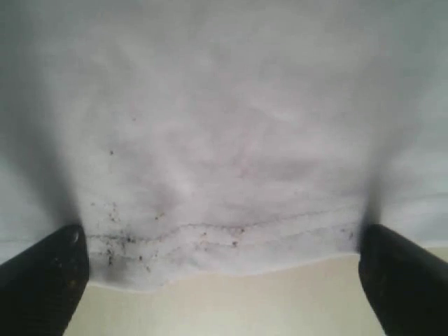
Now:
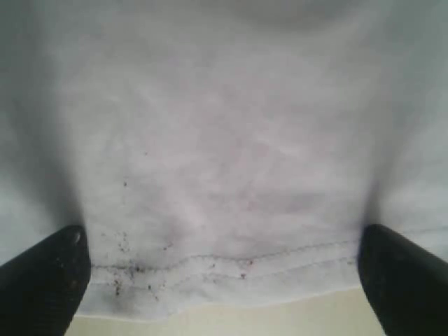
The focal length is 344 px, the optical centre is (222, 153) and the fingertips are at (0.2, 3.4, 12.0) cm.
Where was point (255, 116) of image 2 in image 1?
[249, 79]
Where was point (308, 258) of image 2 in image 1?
[301, 226]
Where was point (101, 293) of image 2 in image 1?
[94, 262]
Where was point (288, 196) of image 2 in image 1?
[282, 162]
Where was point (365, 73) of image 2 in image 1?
[365, 29]
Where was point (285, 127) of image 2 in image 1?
[280, 90]
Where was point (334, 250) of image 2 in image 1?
[328, 218]
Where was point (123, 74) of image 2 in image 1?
[108, 33]
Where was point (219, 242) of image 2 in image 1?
[211, 210]
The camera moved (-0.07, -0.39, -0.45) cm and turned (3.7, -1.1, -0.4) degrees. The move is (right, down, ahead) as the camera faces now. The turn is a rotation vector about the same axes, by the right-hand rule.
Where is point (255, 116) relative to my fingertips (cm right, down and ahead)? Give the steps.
In image 1: (249, 79)
Lens distortion: small
Corrected for the turn = (249, 79) rotated by (-3.7, 1.1, 0.4) degrees = (256, 102)
Parallax in y = 102 - 116 = -14 px
Pixels from centre = 102 - 153 = -51 px
Depth = (focal length × move down - pixels from centre × move ahead) / parallax = (344 × (-0.39) - (-51) × (-0.45)) / (-14) = (-134.16 - 22.95) / (-14) = -157.11 / (-14) = 11.2 cm
Right of the camera = (x - centre x) × depth / focal length = (255 - 222) × 11.2 / 344 = 1.1 cm
Down from the camera = (y - centre y) × depth / focal length = (116 - 153) × 11.2 / 344 = -1.2 cm
From the fingertips = (right, down, depth) - fingertips = (1.1, -1.2, 11.2) - (0.2, 3.4, 12.0) = (0.9, -4.6, -0.8) cm
Between the fingers? no
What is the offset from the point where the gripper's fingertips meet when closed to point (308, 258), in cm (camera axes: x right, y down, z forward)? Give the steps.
In image 1: (301, 226)
Lens distortion: small
Corrected for the turn = (301, 226) rotated by (-3.7, 1.1, 0.4) degrees = (309, 251)
Parallax in y = 251 - 258 = -7 px, too small to triangulate
Depth ≈ 12.7 cm
Right of the camera = (x - centre x) × depth / focal length = (308 - 222) × 12.7 / 344 = 3.2 cm
Down from the camera = (y - centre y) × depth / focal length = (258 - 153) × 12.7 / 344 = 3.9 cm
From the fingertips = (right, down, depth) - fingertips = (3.2, 3.9, 12.7) - (0.2, 3.4, 12.0) = (3.0, 0.5, 0.7) cm
Between the fingers? maybe
